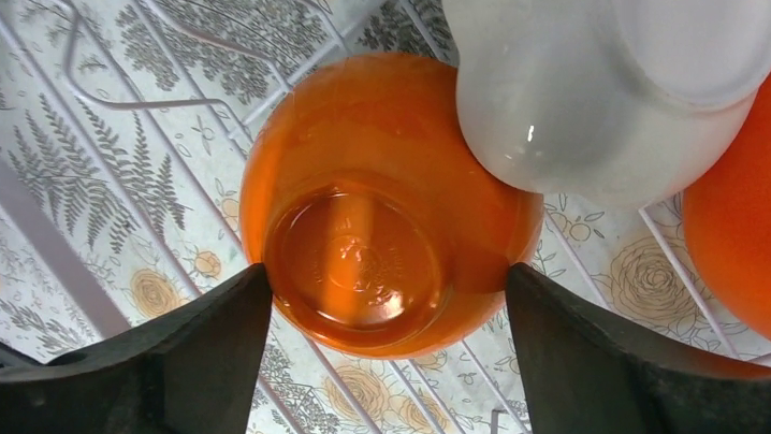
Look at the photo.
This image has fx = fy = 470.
### How far is the white bowl at pixel x=620, y=45 beyond where the jaws currently end, along the gripper axis? Use a full sentence.
To be level with the white bowl at pixel x=620, y=45, the gripper must still advance 23 mm.

### Distance, please: fingertips to the orange bowl at pixel x=386, y=230. Use a full sentence.
The orange bowl at pixel x=386, y=230 is located 24 mm from the end effector's fingertips.

### On which side, left or right, of the fingers is the white bowl at pixel x=620, y=45? Use a full sentence.
For alignment with the white bowl at pixel x=620, y=45, the direction of travel is right.

